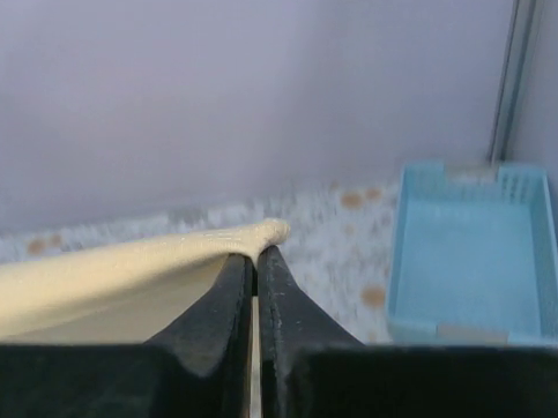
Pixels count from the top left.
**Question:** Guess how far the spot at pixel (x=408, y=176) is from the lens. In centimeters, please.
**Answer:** Its depth is about 82 centimeters.

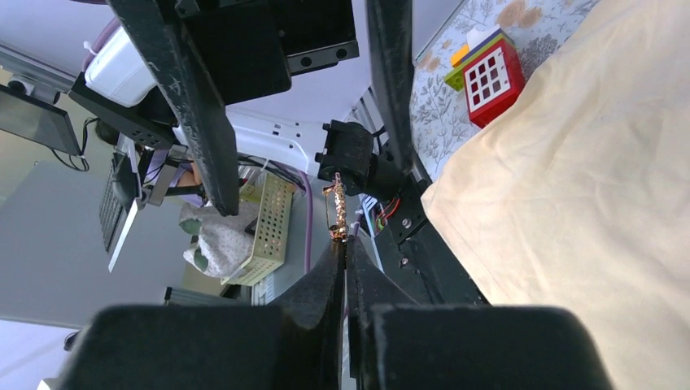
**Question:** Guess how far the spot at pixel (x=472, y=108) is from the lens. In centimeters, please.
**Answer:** Its depth is about 44 centimeters.

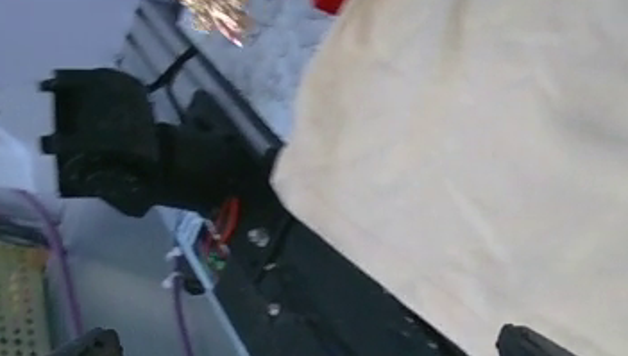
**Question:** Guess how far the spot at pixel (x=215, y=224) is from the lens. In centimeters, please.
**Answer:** Its depth is about 61 centimeters.

